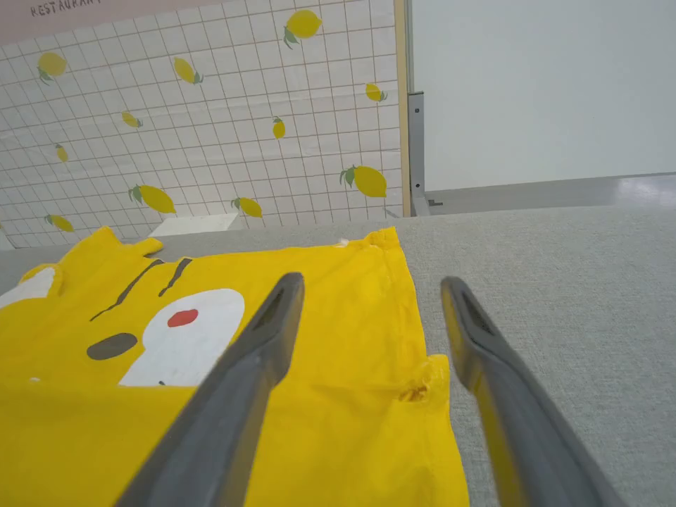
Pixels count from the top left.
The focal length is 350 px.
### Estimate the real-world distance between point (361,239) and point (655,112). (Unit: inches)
40.9 in.

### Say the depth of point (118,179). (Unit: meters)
0.961 m.

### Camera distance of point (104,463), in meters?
0.194 m.

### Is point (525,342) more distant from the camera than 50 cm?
No.

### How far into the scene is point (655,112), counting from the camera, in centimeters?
86.9 cm.

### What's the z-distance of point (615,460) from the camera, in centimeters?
16.4 cm.

